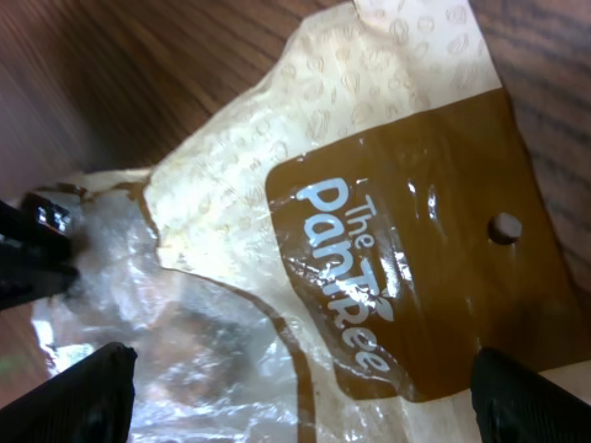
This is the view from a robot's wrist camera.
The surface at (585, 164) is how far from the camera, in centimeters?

9.3 centimeters

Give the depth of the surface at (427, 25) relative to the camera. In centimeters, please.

10.9 centimeters

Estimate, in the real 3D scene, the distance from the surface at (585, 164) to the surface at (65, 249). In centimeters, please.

19.8 centimeters

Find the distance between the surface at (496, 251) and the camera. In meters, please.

0.103 meters

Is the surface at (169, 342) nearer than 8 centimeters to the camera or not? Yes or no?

no

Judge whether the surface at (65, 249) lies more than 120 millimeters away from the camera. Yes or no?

yes

